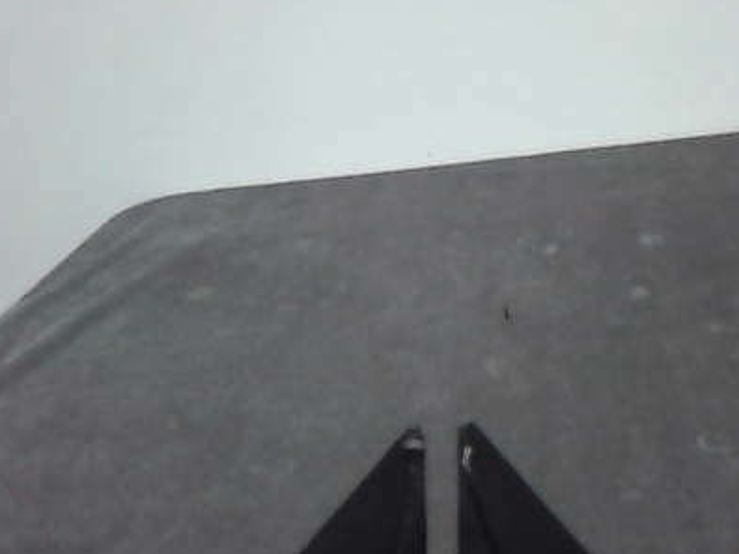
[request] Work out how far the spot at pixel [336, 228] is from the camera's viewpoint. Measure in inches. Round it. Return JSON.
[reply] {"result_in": 26}
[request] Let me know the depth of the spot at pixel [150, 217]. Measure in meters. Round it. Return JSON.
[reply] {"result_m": 0.75}
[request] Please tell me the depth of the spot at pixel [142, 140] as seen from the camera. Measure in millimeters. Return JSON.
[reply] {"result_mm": 770}
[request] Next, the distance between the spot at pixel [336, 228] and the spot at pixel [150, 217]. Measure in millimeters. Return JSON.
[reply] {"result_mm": 191}
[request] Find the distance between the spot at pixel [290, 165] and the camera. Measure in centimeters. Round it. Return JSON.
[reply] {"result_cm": 76}
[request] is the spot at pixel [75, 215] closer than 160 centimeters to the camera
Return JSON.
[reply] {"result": true}
